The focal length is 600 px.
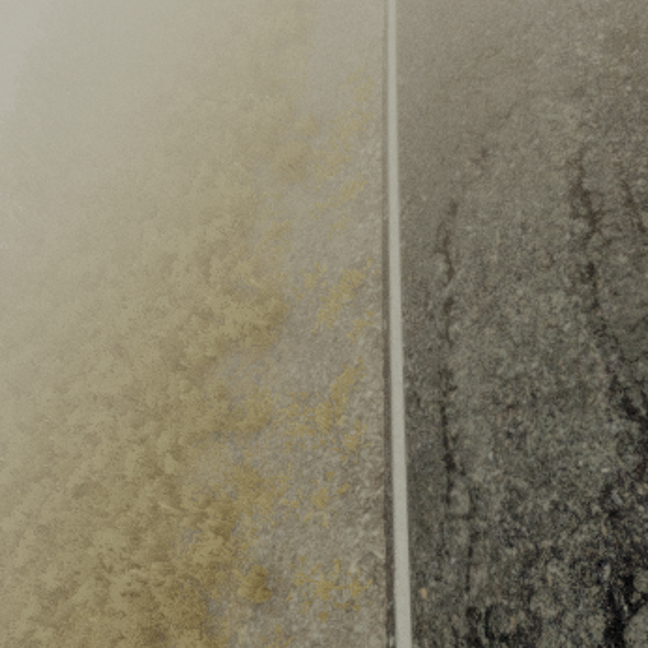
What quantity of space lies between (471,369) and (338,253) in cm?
355

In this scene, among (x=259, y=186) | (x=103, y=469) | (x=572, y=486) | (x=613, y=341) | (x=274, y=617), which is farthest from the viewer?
(x=259, y=186)

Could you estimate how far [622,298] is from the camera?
5753 millimetres

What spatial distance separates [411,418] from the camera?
260 inches

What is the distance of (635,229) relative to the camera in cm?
608

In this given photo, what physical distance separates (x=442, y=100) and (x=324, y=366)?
4.53 meters

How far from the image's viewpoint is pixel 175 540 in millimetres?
8202

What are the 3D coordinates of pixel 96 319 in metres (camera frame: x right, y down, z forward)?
(-4.81, -0.03, 12.97)

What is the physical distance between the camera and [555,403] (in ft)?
18.4

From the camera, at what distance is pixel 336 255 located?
932 centimetres

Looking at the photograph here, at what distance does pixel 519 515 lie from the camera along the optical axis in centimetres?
523

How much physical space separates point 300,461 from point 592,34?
6703 mm

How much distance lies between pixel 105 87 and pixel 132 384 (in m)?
14.4

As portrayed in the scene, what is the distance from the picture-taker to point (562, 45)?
831cm

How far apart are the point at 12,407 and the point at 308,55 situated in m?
10.0

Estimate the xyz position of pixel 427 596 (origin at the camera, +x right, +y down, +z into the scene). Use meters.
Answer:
(0.98, 2.57, 5.37)

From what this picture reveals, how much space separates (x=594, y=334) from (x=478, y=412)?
53.4 inches

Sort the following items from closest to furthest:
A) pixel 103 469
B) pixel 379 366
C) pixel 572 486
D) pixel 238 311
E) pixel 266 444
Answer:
pixel 572 486
pixel 379 366
pixel 266 444
pixel 238 311
pixel 103 469

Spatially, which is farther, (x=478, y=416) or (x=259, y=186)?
(x=259, y=186)

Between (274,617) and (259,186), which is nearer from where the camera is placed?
(274,617)

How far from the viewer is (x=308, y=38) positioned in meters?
14.2

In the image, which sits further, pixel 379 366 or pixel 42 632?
pixel 42 632
